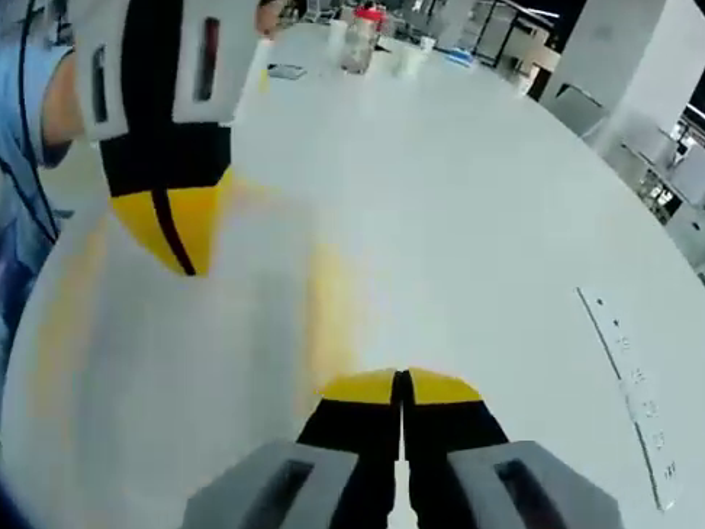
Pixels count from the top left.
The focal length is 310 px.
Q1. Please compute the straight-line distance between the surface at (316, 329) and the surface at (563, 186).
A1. 53.6 cm.

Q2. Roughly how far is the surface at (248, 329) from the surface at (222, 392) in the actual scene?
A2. 4.8 cm.

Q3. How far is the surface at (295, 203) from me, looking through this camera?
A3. 29.0 cm.

